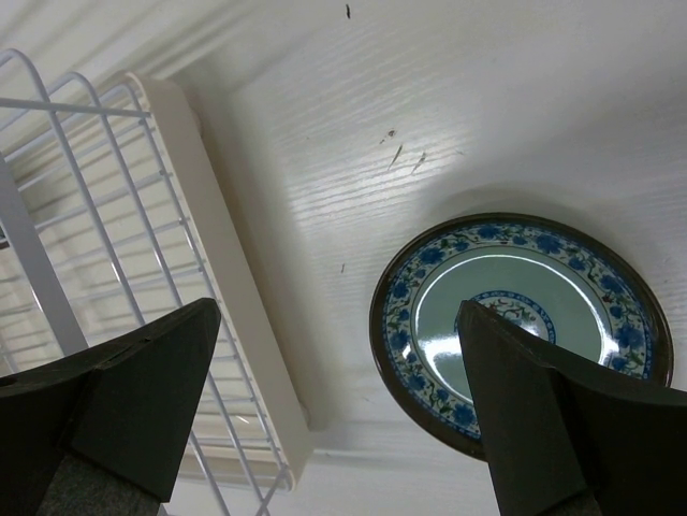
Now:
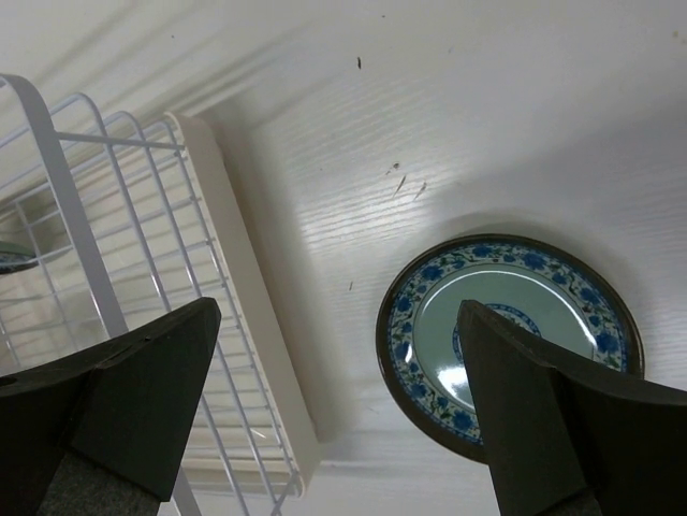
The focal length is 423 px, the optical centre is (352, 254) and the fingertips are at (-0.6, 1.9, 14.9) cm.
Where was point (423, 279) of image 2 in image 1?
[422, 262]
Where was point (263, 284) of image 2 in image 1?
[246, 266]
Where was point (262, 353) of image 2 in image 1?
[245, 339]
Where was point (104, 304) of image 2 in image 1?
[47, 297]
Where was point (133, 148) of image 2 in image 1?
[93, 120]
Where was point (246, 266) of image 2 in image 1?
[227, 248]
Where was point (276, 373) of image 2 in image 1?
[261, 361]
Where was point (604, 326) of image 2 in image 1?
[627, 318]
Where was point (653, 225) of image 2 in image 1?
out of view
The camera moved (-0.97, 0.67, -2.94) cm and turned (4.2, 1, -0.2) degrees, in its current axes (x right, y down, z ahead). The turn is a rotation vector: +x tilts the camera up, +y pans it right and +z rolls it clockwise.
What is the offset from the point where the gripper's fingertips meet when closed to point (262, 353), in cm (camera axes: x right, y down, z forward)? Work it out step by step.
Match in image 1: (245, 339)
Lens distortion: small
With the camera's turn undone = (245, 339) rotated by (-4.2, -1, 0.2) degrees = (235, 372)
Shift in x = 235 - 262 = -27 px
Pixels from centre = 235 - 352 = -117 px
Depth = (focal length * move right - pixels from centre * move ahead) / shift = (423 * (-0.97) - (-117) * (-2.94)) / (-27) = (-410.31 - 343.98) / (-27) = -754.29 / (-27) = 27.9 cm
Right of the camera = (x - centre x) * depth / focal length = (262 - 352) * 27.9 / 423 = -5.9 cm
Down from the camera = (y - centre y) * depth / focal length = (353 - 254) * 27.9 / 423 = 6.5 cm
Offset = (right, down, depth) - fingertips = (-5.9, 6.5, 27.9) - (-0.6, 1.9, 14.9) = (-5.3, 4.6, 13.0) cm
Between the fingers? no
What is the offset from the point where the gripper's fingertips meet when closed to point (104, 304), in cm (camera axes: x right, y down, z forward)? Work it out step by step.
Match in image 1: (47, 297)
Lens distortion: small
With the camera's turn undone = (47, 297) rotated by (-4.2, -1, 0.2) degrees = (32, 328)
Shift in x = 32 - 104 = -72 px
Pixels from centre = 32 - 352 = -320 px
Depth = (focal length * move right - pixels from centre * move ahead) / shift = (423 * (-0.97) - (-320) * (-2.94)) / (-72) = (-410.31 - 940.8) / (-72) = -1351.11 / (-72) = 18.8 cm
Right of the camera ~ -11.2 cm
Down from the camera ~ 2.2 cm
Offset = (right, down, depth) - fingertips = (-11.2, 2.2, 18.8) - (-0.6, 1.9, 14.9) = (-10.6, 0.3, 3.9) cm
Between the fingers? no
